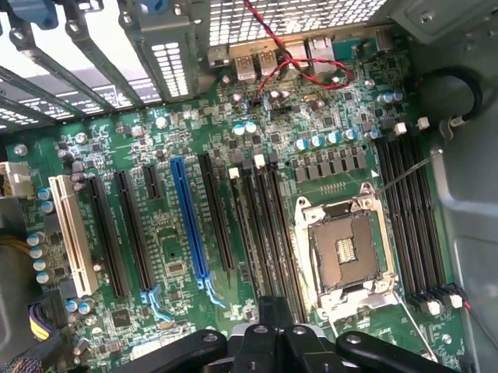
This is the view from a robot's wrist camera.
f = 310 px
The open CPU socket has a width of 79 mm.
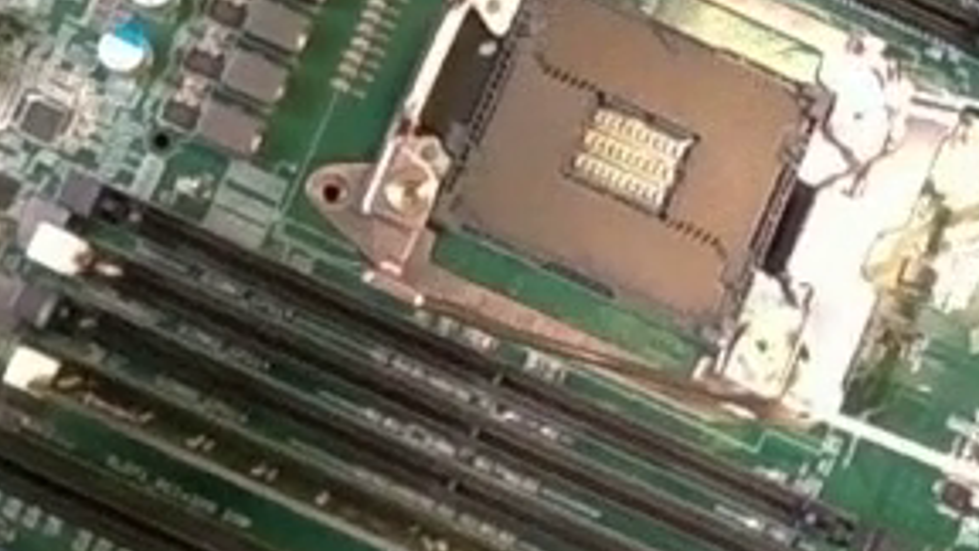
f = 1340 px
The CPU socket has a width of 66 mm.
